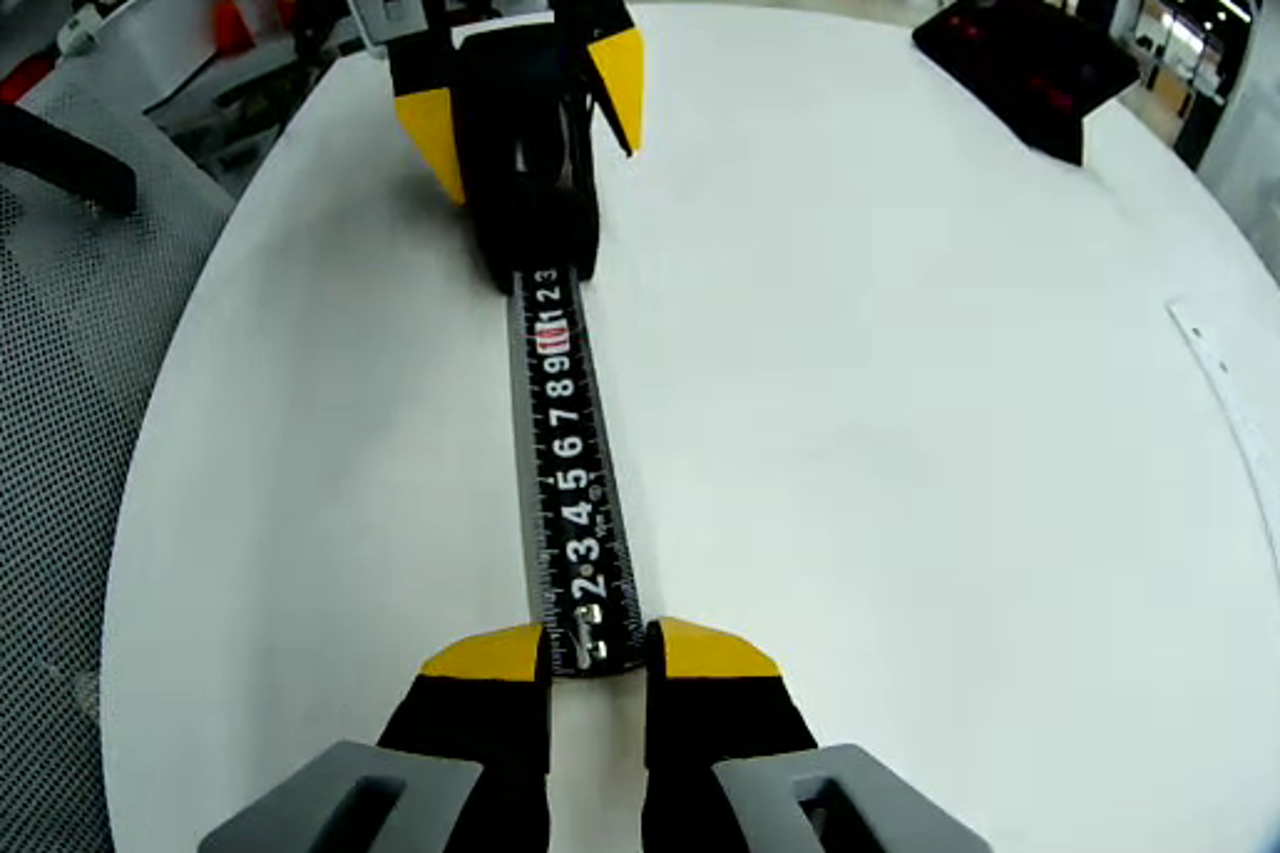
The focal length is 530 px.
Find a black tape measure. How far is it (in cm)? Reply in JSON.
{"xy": [590, 615], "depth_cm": 11.6}
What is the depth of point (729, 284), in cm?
19.2
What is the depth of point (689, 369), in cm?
17.1
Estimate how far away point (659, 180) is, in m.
0.233
